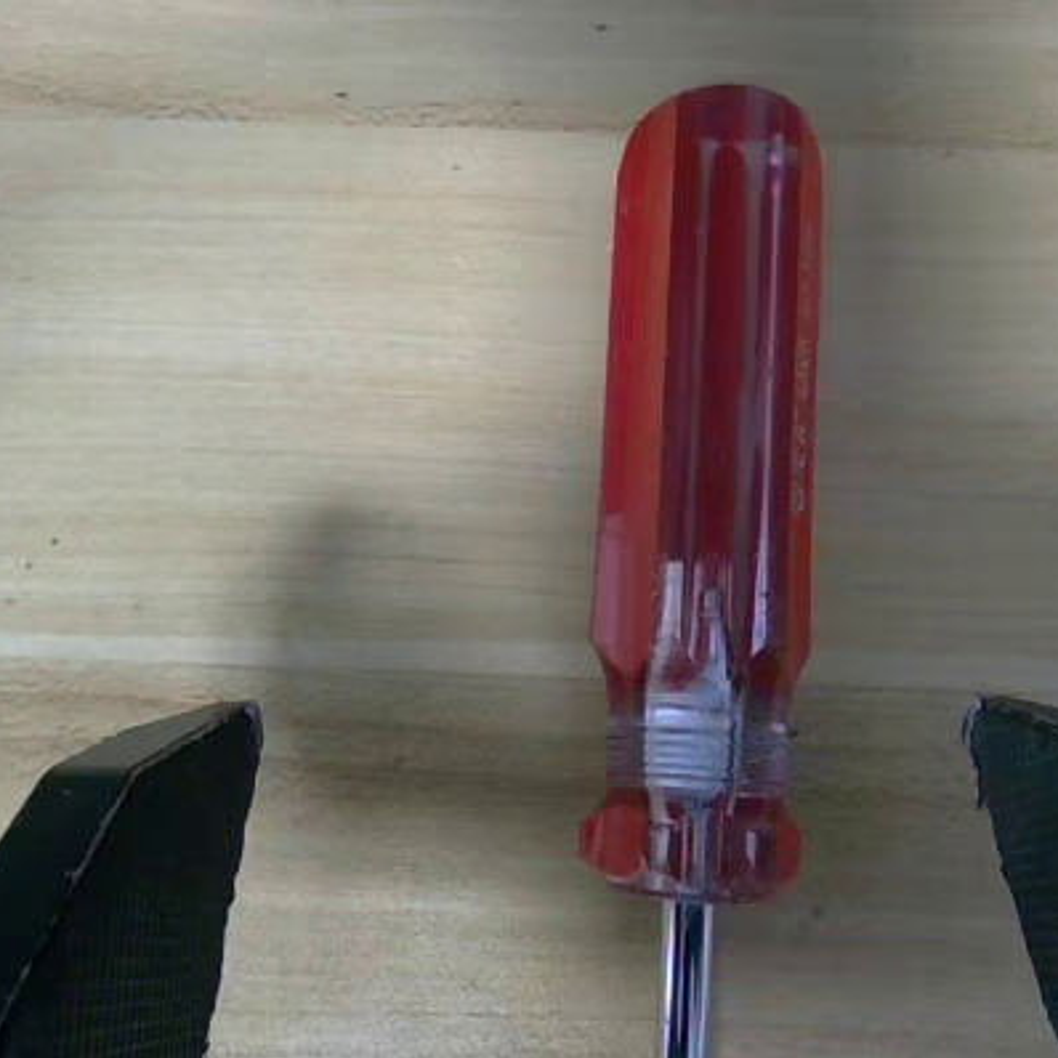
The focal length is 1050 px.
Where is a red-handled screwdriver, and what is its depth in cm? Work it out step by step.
Position in the image: (708, 479)
Endpoints: (603, 676), (795, 684)
Apparent span = √((795 - 603)² + (684 - 676)²) = 192 px
Physical span ≈ 1.9 cm
Distance from the camera = focal length × physical span / apparent span = 1050 × 1.9 / 192 = 10.4 cm
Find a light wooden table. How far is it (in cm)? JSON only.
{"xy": [73, 400], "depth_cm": 12.6}
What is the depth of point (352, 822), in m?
0.118
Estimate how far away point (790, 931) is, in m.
0.113
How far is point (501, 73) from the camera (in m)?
0.130
